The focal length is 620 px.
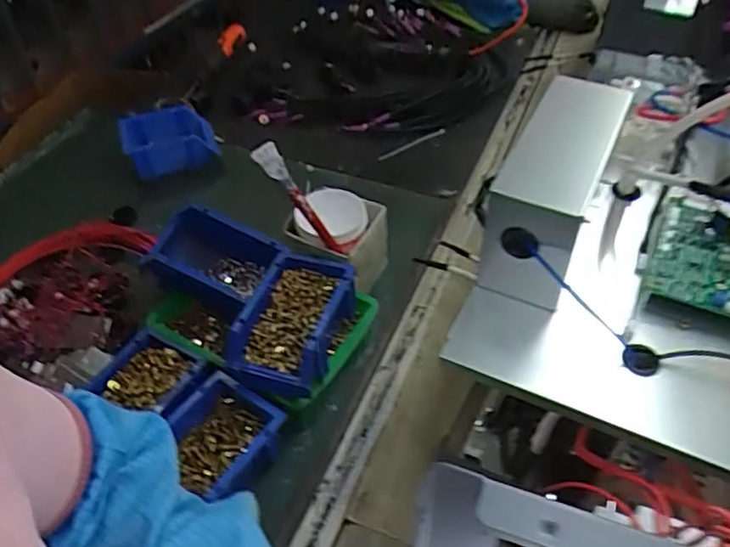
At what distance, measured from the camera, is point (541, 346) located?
543 mm

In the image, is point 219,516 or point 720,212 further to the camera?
point 720,212

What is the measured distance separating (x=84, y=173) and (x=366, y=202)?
618 mm

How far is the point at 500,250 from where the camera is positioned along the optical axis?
1.628ft

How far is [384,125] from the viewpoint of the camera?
120.0 cm

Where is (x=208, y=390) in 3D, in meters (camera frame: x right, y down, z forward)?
(-0.179, 0.134, 0.704)

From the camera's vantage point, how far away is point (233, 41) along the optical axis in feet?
4.57

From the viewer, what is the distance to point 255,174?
3.375 feet

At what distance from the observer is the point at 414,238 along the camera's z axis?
0.93m

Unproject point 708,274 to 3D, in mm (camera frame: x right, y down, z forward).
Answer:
(285, 1, 511)

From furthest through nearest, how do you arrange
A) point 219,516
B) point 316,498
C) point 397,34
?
point 397,34
point 316,498
point 219,516

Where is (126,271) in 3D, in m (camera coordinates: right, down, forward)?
(-0.349, -0.003, 0.901)

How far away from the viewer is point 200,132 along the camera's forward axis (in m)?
1.10

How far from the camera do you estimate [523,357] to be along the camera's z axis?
0.56 metres

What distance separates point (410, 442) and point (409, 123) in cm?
68.4

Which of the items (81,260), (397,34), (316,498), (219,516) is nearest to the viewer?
(219,516)

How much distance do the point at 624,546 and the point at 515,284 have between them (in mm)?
292

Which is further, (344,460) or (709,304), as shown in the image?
(344,460)

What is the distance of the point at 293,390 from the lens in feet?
2.17

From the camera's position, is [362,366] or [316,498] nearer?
[316,498]

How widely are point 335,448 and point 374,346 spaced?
15.4cm

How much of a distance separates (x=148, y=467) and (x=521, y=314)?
1.058 feet

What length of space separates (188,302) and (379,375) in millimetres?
269
